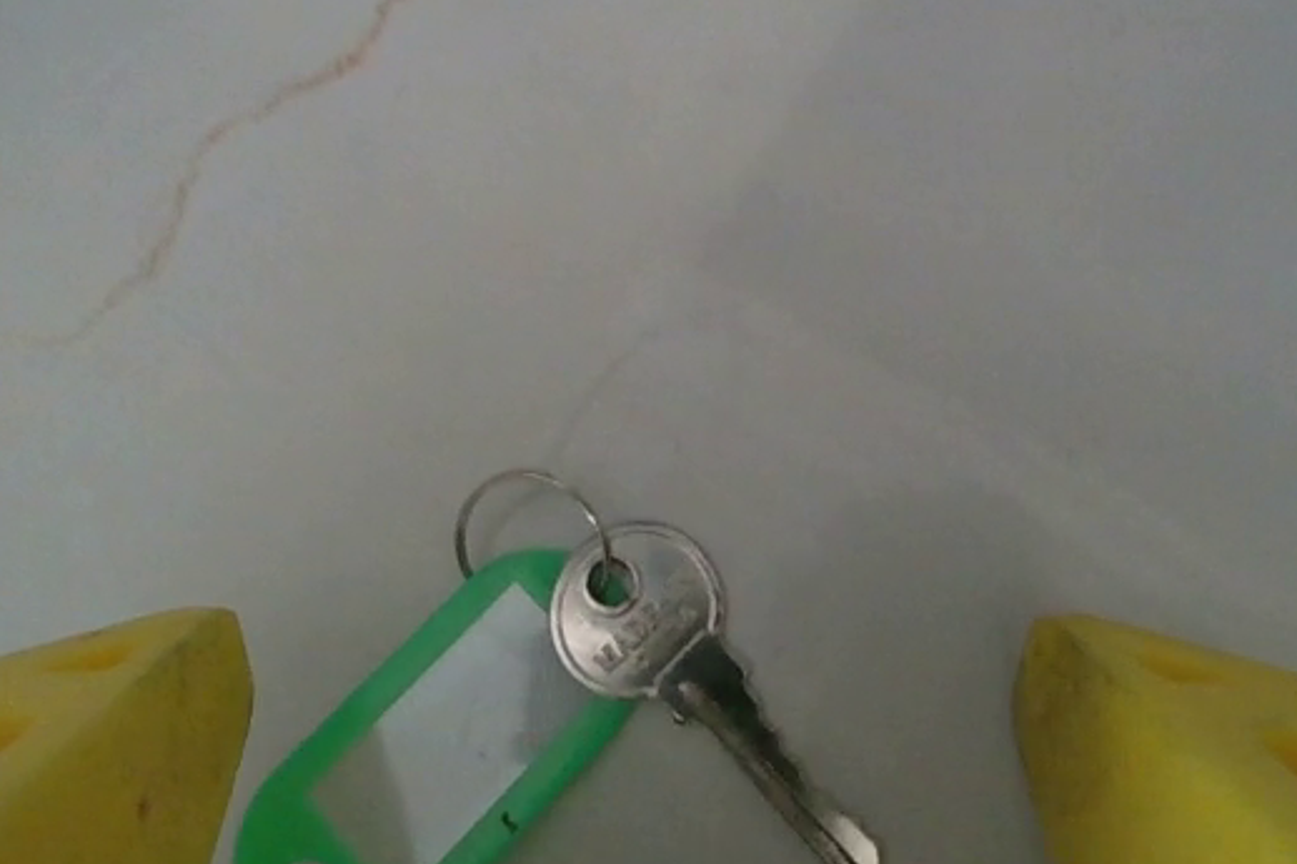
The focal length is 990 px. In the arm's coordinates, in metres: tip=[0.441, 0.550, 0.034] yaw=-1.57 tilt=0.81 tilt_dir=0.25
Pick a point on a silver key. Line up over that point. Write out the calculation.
Silver key: pixel (647, 622)
Spot straight below the gripper: (652, 660)
Offset right in the picture ~ 0.000 m
Offset up in the picture ~ 0.004 m
Picture right, in the arm's axes = (cos(yaw), sin(yaw)) = (cos(-1.57), sin(-1.57)) = (0.001, -1.000)
Picture up, in the arm's axes = (-sin(yaw), cos(yaw)) = (1.000, 0.001)
Move = offset right * picture right + offset up * picture up = 0.000 * (0.001, -1.000) + 0.004 * (1.000, 0.001) = (0.004, 0.000) m
Goal = tip + move = (0.441, 0.550) + (0.004, 0.000) = (0.445, 0.550) m
Distance to move = sqrt(0.004**2 + 0.000**2) = 0.004 m
Already lined up (within 0.02 m)? 0.004 < 0.02, so yes
